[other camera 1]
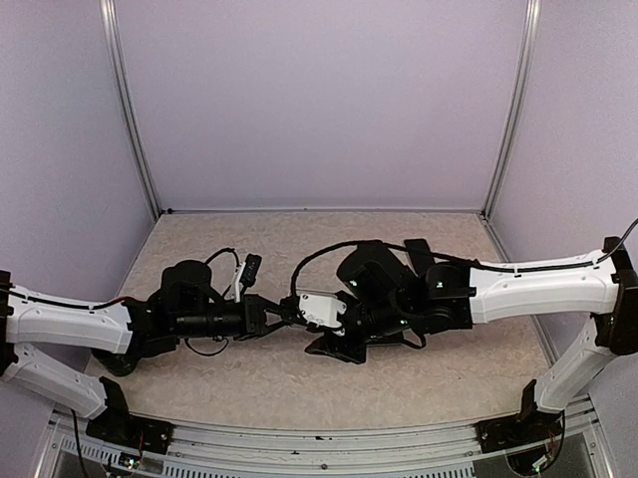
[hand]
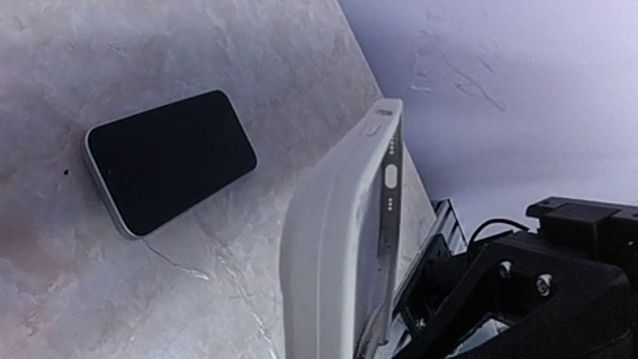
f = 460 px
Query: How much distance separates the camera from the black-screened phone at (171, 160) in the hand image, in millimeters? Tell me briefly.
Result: About 292 mm.
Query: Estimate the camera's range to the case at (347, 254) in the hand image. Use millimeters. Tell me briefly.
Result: Depth: 68 mm.
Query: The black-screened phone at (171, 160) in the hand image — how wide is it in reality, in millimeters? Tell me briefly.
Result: About 70 mm, judging by the image.
